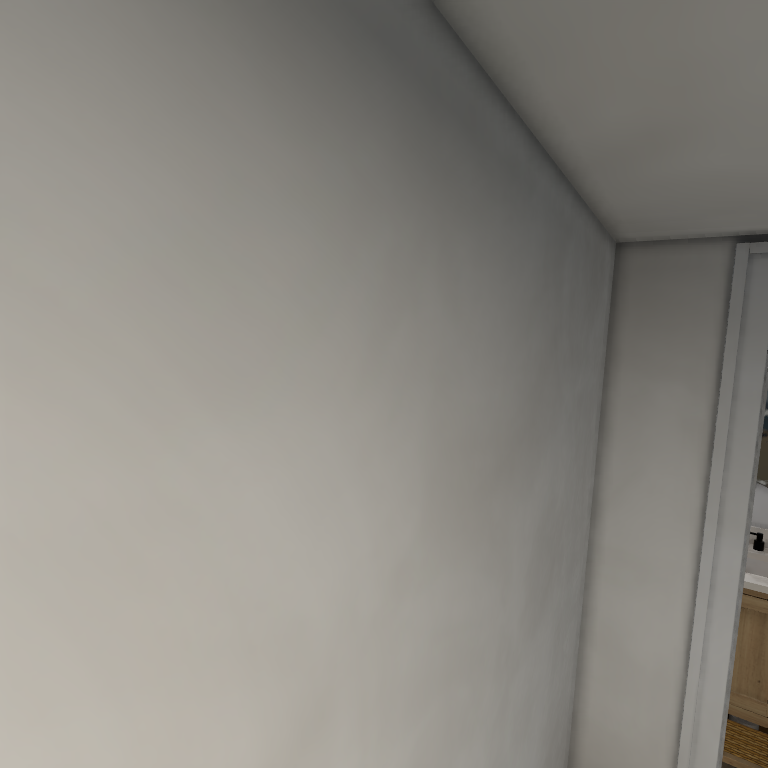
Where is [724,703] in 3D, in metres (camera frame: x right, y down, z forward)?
(0.859, 0.806, 1.235)

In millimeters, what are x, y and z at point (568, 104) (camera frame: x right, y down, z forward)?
(224, -339, 593)

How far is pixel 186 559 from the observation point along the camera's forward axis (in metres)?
0.268

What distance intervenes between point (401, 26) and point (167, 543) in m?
0.414

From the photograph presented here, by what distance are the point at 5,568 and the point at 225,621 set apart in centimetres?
13.3

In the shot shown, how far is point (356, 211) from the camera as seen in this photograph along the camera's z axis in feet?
1.198

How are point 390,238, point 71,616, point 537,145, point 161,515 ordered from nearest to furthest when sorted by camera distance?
point 71,616
point 161,515
point 390,238
point 537,145

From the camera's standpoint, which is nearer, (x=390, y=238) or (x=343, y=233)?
(x=343, y=233)

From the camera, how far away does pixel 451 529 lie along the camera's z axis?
56.9 centimetres

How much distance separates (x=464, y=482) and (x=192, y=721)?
0.378 m

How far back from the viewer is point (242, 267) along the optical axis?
0.923ft

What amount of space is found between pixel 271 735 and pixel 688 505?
126.3 centimetres

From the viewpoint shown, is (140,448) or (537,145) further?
(537,145)

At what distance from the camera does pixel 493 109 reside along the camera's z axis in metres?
0.558

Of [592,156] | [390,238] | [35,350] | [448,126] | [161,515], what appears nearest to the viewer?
[35,350]

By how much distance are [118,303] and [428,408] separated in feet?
1.054

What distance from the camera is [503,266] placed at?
631mm

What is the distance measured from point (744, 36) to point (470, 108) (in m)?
0.251

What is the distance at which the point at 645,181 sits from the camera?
843 mm

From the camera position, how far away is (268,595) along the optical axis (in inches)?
12.77

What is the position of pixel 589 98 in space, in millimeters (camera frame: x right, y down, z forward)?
(242, -336, 576)

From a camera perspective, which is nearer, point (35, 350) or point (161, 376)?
point (35, 350)

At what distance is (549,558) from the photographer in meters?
1.005
